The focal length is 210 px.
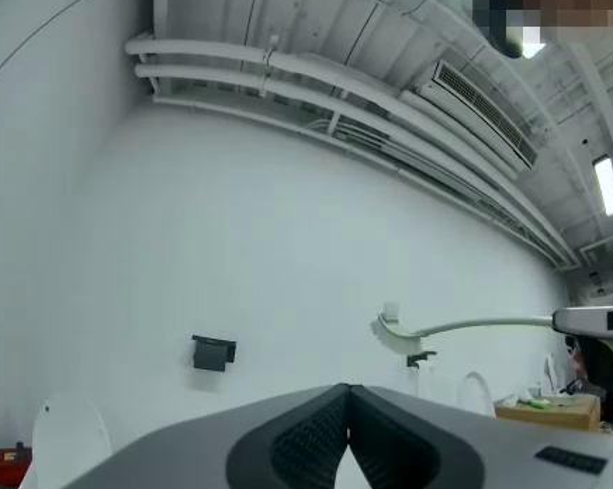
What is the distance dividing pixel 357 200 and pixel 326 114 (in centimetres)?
79.5

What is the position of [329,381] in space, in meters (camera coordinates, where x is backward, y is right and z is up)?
(-0.898, 0.097, -0.669)

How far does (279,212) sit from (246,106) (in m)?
1.022

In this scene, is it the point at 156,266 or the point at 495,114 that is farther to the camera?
the point at 495,114

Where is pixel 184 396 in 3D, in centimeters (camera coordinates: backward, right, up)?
(-73.7, -56.2, -63.1)

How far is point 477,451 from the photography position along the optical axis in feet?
0.091

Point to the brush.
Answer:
[512, 321]

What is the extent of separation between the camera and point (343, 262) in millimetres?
1211

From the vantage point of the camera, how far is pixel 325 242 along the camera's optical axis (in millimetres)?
1237

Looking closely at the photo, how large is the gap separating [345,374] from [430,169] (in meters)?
1.775

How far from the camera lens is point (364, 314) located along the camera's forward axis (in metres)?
1.101

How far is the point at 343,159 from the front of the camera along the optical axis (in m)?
1.591

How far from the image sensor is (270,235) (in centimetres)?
116.9

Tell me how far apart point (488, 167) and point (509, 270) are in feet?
4.205

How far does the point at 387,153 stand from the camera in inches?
66.07

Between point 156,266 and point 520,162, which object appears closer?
point 156,266

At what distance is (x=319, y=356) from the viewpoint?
3.106 feet
